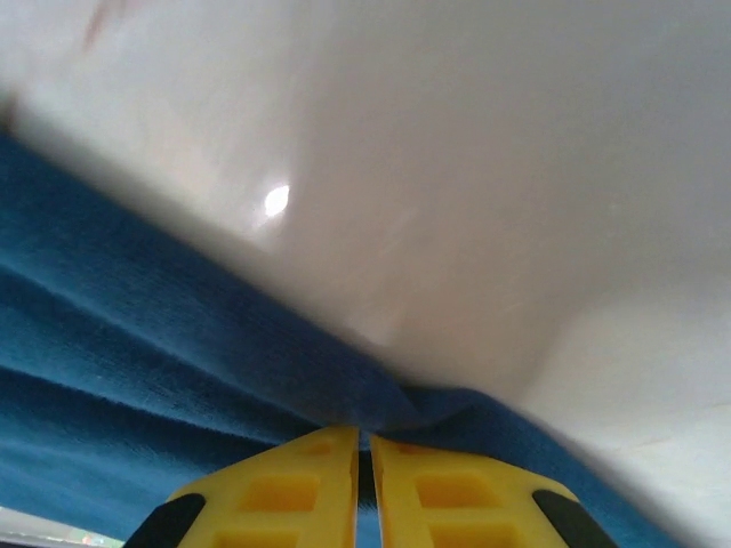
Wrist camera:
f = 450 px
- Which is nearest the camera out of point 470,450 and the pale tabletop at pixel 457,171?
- the pale tabletop at pixel 457,171
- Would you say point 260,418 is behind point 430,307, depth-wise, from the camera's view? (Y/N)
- Y
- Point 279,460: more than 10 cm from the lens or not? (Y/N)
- N
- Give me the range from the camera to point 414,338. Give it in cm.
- 6.8 cm
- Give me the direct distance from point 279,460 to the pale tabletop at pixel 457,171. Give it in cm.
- 5.4 cm
